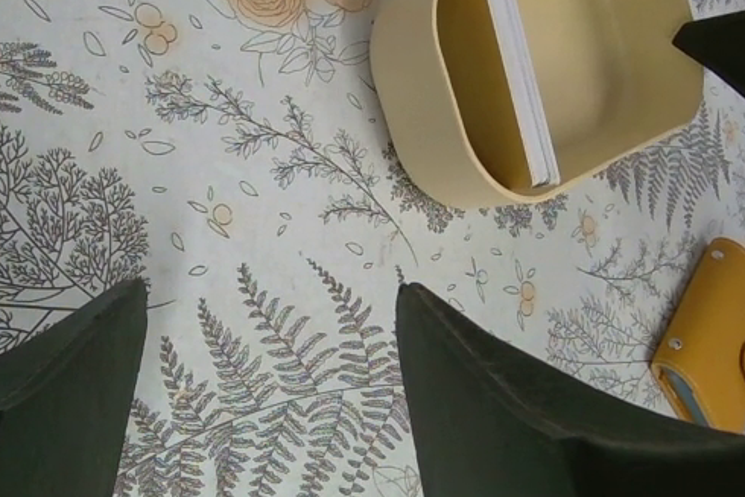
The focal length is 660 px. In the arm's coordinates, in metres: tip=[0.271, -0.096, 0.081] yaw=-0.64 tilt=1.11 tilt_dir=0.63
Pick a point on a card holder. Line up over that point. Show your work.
Card holder: at (715, 353)
Going straight down, the gripper lands at: (154, 297)
Gap right in the image ≈ 0.316 m
Gap up in the image ≈ -0.026 m
Image right, in the arm's axes = (cos(yaw), sin(yaw)) = (cos(-0.64), sin(-0.64)) = (0.802, -0.597)
Image up, in the arm's axes = (-sin(yaw), cos(yaw)) = (0.597, 0.802)
Move = gap right * image right + gap up * image up = 0.316 * (0.802, -0.597) + (-0.026) * (0.597, 0.802) = (0.238, -0.210) m
Goal = tip + move = (0.271, -0.096) + (0.238, -0.210) = (0.509, -0.306) m
Length of the move = sqrt(0.238^2 + (-0.210)^2) = 0.317 m
Lined up before the move (within 0.02 m)? 0.317 >= 0.02, so no
